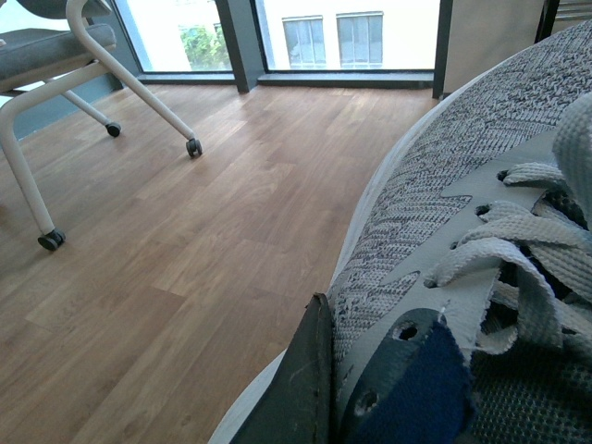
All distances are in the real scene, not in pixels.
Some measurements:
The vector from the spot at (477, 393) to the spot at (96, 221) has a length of 120.2 cm.
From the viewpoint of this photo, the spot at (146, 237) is 99.2 cm away.
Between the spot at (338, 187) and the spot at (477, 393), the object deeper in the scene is the spot at (338, 187).
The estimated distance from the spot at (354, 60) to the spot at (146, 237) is 126.0 cm.
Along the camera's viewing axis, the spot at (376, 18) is 155.0 cm out.
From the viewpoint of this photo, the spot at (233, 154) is 129.5 cm away.
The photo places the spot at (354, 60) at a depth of 169.8 cm.
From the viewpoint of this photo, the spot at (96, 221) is 109.9 cm away.
